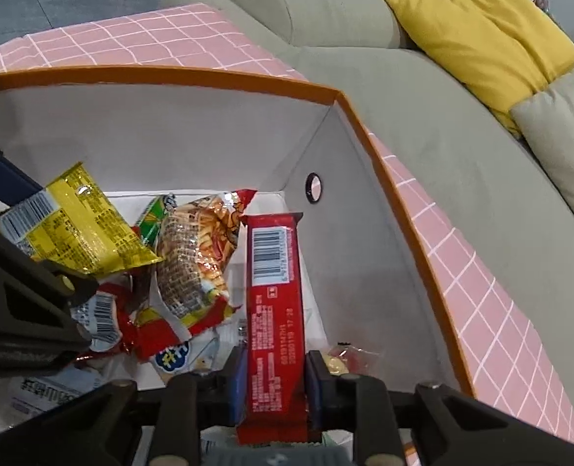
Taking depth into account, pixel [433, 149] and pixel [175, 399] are 0.477 m apart.
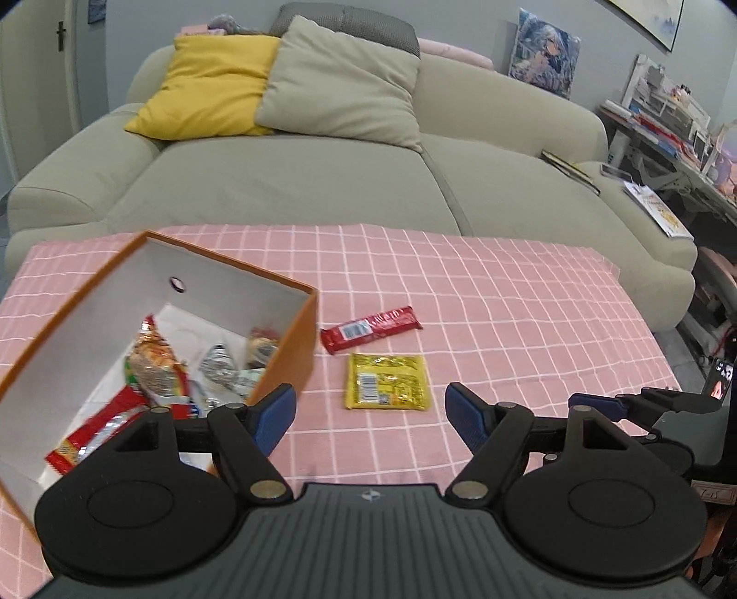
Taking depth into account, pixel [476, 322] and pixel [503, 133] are 0.972 m apart.
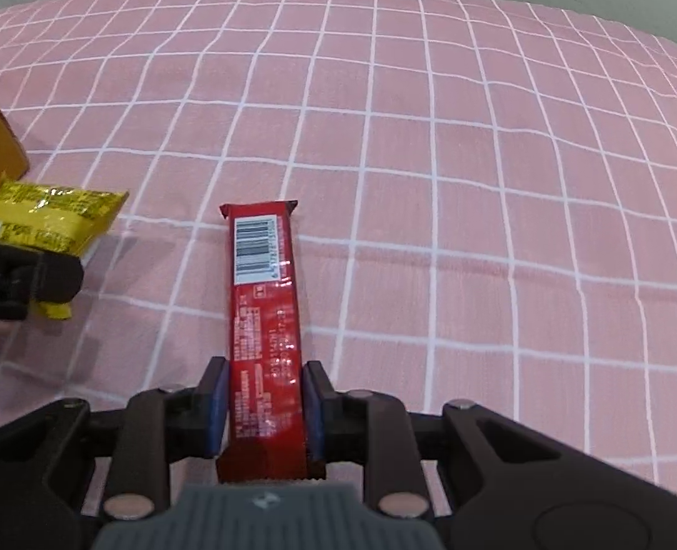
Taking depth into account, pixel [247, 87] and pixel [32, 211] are 0.166 m apart.
